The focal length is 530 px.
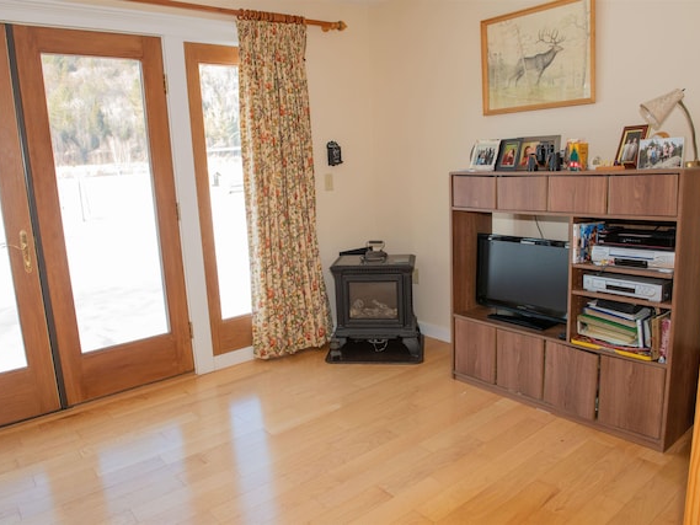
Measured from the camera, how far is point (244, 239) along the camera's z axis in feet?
12.5

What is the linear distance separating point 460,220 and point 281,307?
142 cm

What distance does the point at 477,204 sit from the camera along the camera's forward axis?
3097 millimetres

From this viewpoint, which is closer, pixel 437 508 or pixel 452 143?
pixel 437 508

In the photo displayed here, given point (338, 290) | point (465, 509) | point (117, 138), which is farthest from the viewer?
point (338, 290)

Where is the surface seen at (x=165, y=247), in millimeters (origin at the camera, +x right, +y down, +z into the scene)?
(-1190, -96, 3467)

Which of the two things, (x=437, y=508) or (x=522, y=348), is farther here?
(x=522, y=348)

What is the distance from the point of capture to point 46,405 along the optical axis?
3157mm

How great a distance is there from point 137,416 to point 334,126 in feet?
8.04

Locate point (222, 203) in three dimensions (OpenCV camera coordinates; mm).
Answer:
(-880, -407, 3692)

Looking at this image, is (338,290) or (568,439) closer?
(568,439)

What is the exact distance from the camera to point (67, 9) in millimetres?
2924

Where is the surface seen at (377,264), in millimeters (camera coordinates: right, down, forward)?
(191, 17, 3743)

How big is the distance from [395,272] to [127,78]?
6.86 ft

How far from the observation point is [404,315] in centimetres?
376

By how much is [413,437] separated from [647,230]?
153 cm

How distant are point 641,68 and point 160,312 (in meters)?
3.16

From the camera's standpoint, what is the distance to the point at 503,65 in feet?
11.0

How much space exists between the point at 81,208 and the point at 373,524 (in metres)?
2.39

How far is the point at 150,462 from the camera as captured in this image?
2.63 m

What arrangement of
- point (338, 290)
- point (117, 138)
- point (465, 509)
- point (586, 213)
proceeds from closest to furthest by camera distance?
point (465, 509) < point (586, 213) < point (117, 138) < point (338, 290)

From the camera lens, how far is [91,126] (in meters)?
3.15

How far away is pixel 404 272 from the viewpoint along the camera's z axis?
3719 millimetres
